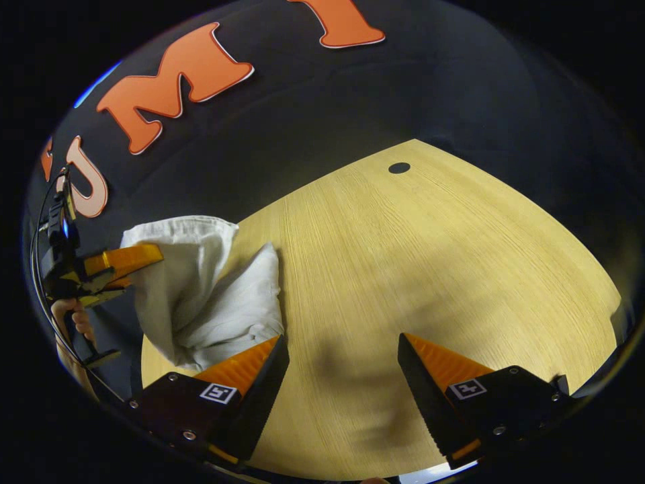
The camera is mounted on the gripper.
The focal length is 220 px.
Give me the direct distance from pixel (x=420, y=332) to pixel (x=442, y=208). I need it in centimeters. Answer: 24.0cm
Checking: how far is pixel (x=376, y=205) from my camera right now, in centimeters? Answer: 41.2cm
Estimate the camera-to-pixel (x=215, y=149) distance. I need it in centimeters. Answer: 45.7cm
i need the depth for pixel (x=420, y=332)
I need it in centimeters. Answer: 21.5cm
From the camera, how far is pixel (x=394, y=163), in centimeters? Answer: 49.1cm
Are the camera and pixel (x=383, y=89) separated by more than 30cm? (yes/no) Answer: Yes
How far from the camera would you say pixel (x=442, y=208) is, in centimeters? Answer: 32.8cm
